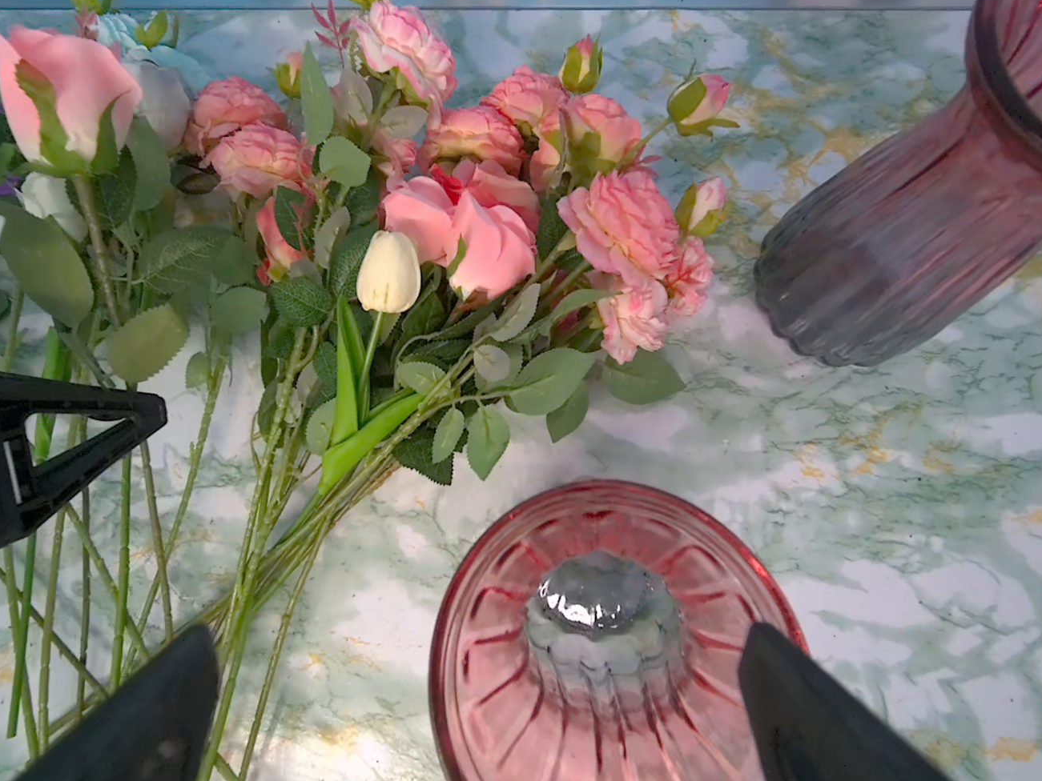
Suppose a half-photo thumbnail must exclude the vase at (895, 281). Which half, right or left, should it show?
Answer:
Left
If this image were split down the middle into two tiles, which tile would lack the vase, left or right?
Answer:
Left
